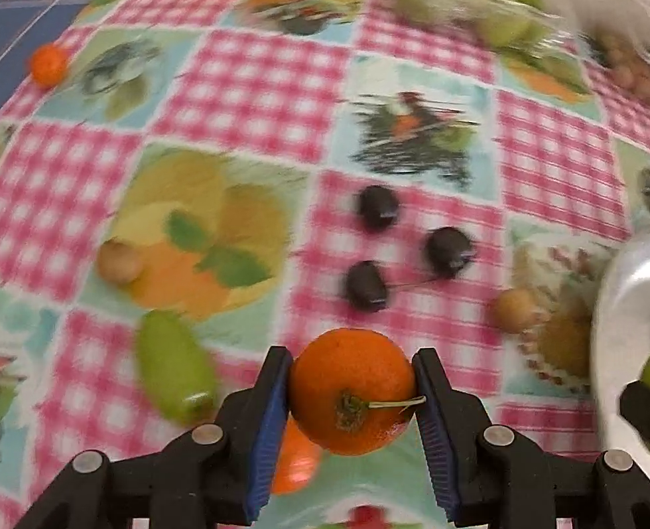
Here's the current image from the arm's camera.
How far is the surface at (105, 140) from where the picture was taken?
About 9.6 inches.
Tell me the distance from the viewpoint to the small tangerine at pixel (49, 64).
It's about 9.6 inches away.
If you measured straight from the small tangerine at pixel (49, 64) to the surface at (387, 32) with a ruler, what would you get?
Somewhere around 11.3 inches.
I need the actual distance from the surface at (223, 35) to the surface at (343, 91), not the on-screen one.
roughly 4.7 inches
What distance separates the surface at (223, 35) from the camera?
It's 11.5 inches away.
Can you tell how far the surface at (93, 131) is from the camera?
The depth is 9.7 inches.
